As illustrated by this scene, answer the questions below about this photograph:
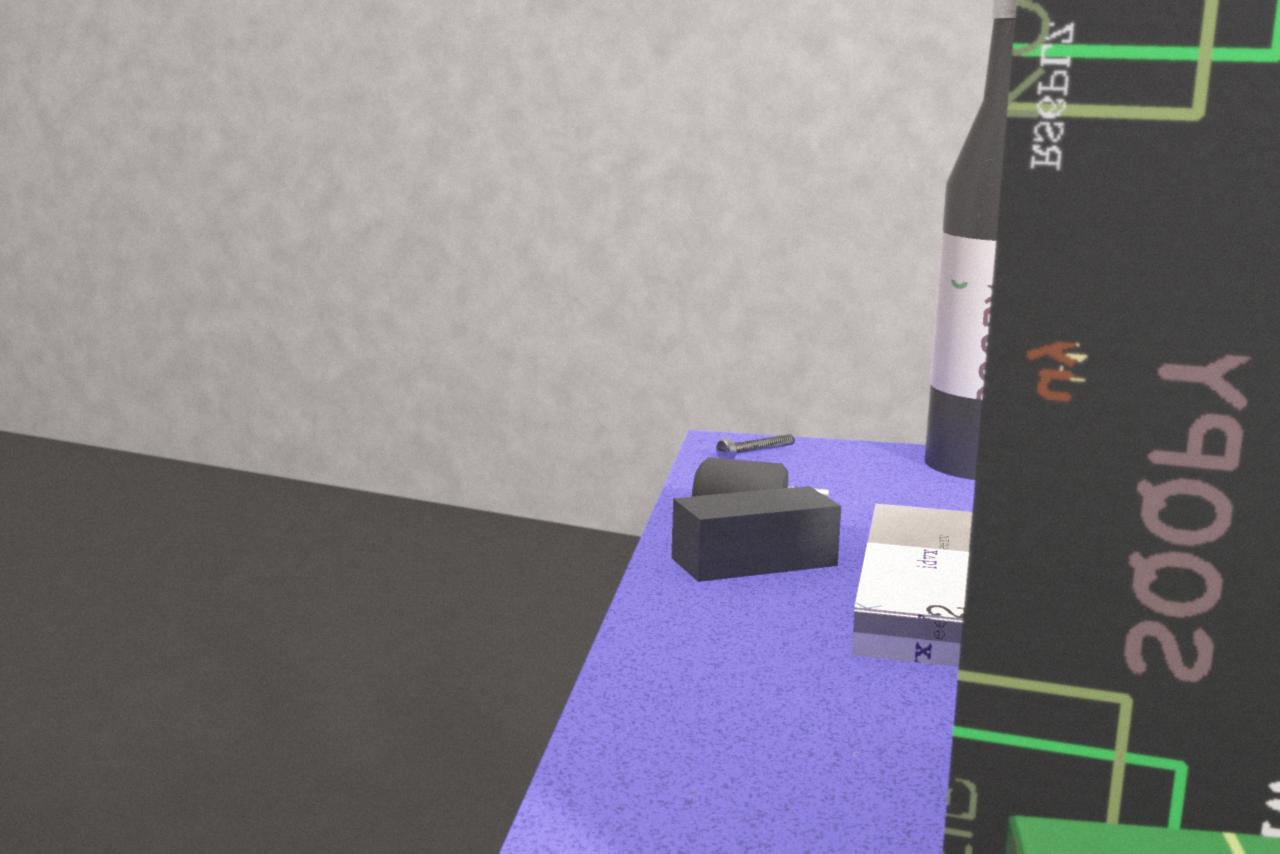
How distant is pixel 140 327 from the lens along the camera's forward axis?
380.5cm

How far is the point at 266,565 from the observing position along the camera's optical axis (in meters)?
3.090

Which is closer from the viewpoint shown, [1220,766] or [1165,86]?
[1165,86]

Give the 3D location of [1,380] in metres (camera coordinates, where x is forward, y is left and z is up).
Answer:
(4.056, 1.824, 0.133)

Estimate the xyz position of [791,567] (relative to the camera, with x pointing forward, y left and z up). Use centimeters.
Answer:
(55.5, -5.9, -5.5)

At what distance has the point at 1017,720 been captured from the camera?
0.830 feet

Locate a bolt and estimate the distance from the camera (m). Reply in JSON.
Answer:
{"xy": [751, 446], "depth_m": 0.708}

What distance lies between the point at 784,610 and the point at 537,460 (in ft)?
9.519

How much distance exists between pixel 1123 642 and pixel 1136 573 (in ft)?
0.042

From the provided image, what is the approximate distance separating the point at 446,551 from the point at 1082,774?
9.857ft

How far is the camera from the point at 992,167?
2.133ft

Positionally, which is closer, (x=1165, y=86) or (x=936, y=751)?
(x=1165, y=86)

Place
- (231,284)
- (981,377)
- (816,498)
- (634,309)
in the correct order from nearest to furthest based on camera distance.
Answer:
(816,498)
(981,377)
(634,309)
(231,284)

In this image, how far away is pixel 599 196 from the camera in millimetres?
3182

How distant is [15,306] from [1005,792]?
13.618ft

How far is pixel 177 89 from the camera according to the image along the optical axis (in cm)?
358.0

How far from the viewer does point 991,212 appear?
2.136 feet

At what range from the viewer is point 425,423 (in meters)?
3.507
